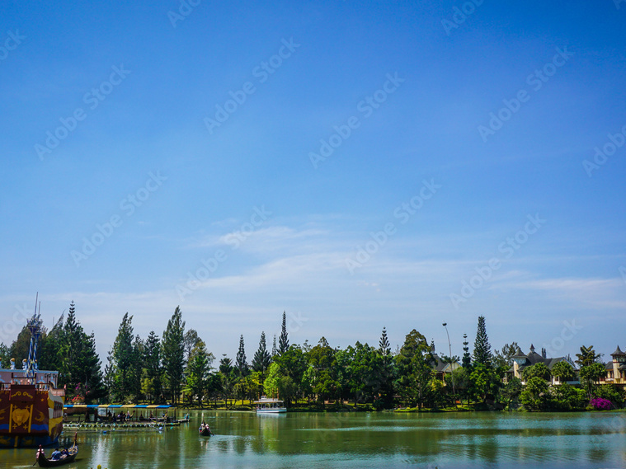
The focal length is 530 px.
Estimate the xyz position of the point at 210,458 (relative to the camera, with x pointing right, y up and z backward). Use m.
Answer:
(-6.86, -15.05, -35.14)

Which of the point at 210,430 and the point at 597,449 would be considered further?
the point at 210,430

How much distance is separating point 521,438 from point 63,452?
3661 cm

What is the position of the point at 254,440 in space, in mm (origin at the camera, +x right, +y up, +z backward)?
(-5227, -18369, -46764)

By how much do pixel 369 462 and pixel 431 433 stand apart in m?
19.6

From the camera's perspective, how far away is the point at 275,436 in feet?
165

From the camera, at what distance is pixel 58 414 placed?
4016cm

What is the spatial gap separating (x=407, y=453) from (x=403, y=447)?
322 centimetres

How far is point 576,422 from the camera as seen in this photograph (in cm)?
6304

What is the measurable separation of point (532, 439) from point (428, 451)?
12185 millimetres

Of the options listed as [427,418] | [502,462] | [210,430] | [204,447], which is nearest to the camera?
[502,462]

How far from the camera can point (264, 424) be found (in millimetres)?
64560

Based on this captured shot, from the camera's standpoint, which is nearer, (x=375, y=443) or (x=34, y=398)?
(x=34, y=398)

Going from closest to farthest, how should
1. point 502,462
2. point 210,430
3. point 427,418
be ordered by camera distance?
point 502,462
point 210,430
point 427,418

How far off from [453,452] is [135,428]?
109 feet

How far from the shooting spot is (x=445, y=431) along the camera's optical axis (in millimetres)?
53076

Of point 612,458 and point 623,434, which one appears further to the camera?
point 623,434

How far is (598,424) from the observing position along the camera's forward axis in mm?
59354

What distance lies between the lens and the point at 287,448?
133 feet

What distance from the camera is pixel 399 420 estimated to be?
2709 inches

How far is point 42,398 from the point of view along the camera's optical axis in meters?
36.0

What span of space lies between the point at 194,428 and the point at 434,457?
32511 millimetres

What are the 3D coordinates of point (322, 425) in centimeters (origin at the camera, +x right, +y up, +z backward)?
(114, -2265, -6235)
